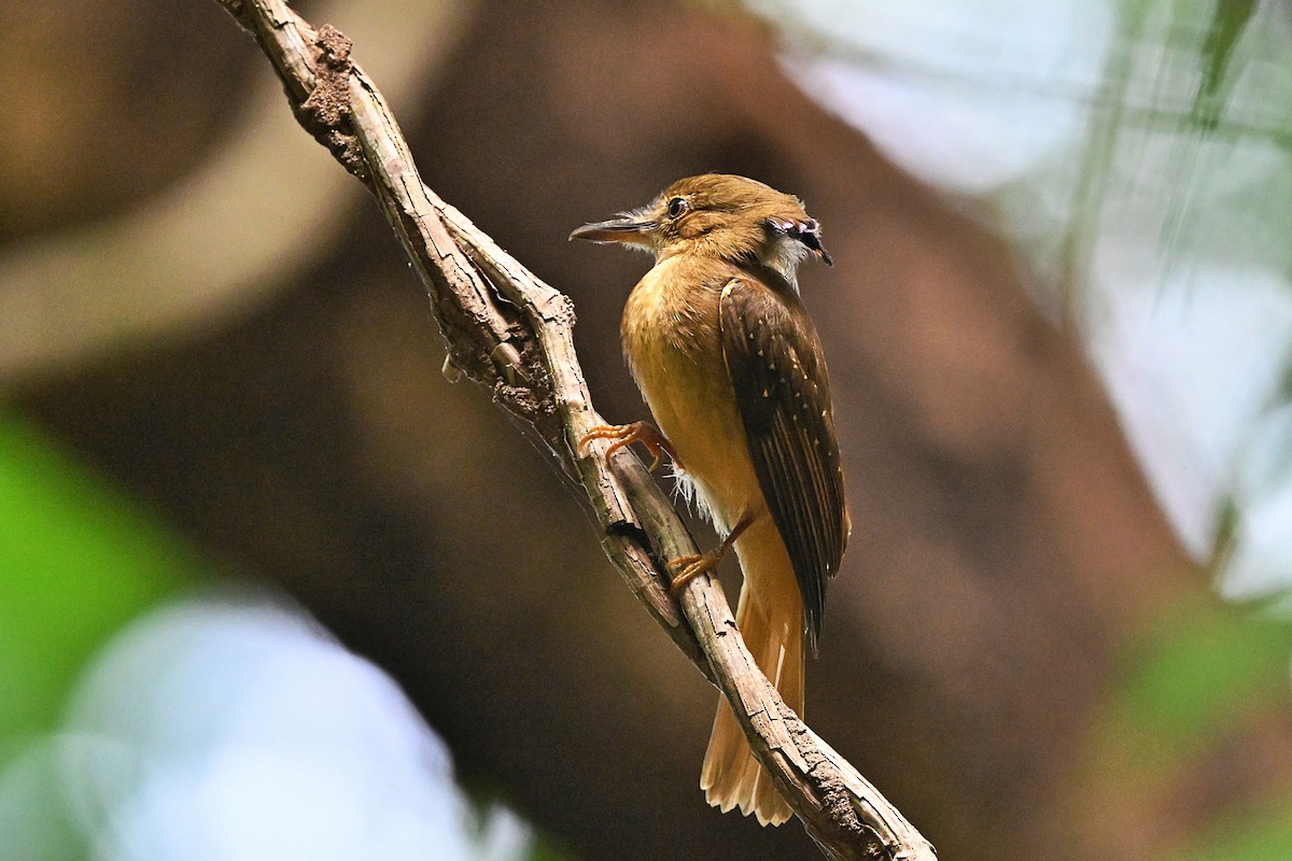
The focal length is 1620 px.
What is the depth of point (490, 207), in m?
0.414
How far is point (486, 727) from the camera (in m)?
0.447
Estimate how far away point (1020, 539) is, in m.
0.446
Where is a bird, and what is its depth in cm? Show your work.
Location: (741, 426)
Opposite edges: (710, 173), (787, 819)
Size in the image = sqrt((787 - 710)^2 + (819 - 173)^2) = 651 px
Physical size ≈ 14.3 cm
Distance = focal length * physical size / size in the image = 1620 * 14.3 / 651 = 35.6 cm
